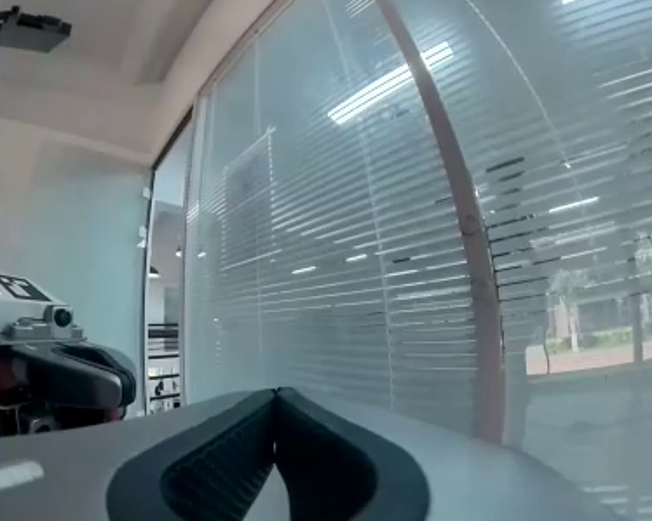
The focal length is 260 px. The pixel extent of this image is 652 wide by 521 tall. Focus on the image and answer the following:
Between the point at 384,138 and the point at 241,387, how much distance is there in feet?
2.559

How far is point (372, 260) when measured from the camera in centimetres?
53.4

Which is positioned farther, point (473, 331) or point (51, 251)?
point (51, 251)

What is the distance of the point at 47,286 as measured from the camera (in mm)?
1158

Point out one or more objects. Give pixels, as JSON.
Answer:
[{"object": "blinds", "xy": [633, 175]}]

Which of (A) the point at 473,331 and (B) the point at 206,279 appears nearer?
(A) the point at 473,331

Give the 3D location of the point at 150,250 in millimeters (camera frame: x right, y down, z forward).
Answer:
(-1370, -86, 1800)

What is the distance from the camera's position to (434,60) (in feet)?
1.535

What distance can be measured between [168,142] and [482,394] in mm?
2290

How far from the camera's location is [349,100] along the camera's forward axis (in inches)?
24.37

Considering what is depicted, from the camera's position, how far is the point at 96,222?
150.9cm

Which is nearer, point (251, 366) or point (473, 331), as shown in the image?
point (473, 331)

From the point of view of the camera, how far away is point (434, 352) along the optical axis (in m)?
0.423

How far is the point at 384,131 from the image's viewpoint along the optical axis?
54.6 cm

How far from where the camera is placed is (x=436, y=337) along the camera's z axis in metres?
0.427

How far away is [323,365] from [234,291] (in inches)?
16.17

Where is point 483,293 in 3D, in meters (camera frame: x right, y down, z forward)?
(0.240, 0.049, 0.382)

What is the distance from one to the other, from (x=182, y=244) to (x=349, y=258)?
3.018 ft
